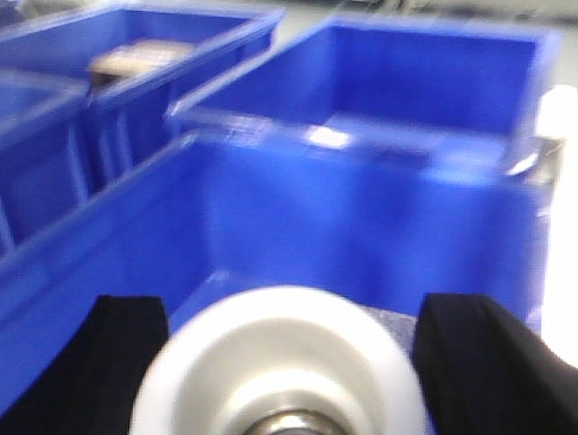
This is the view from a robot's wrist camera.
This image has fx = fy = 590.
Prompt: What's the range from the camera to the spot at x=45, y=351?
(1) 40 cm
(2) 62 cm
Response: 1

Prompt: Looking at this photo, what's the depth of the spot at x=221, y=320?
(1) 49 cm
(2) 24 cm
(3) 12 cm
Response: 3

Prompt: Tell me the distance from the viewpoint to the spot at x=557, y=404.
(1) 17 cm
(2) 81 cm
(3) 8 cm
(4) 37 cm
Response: 3

